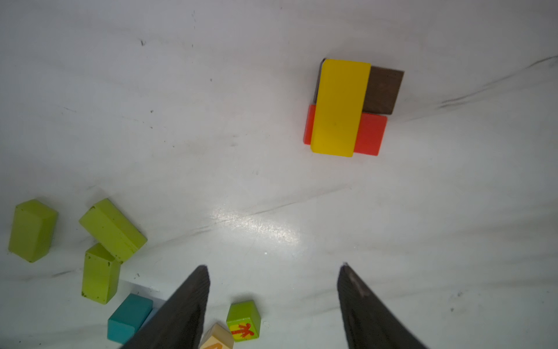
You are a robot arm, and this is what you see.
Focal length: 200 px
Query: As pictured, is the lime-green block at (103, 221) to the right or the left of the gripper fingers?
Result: left
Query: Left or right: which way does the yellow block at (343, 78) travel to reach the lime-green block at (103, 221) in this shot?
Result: left
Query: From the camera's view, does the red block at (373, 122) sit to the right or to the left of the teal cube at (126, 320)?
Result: right
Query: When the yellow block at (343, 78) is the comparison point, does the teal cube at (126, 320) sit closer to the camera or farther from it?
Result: farther
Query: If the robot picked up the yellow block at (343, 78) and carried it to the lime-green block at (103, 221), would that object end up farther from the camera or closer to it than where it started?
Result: farther
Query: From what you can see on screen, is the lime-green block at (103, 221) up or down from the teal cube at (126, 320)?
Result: up
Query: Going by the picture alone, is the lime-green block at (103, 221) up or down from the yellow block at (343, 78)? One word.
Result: down
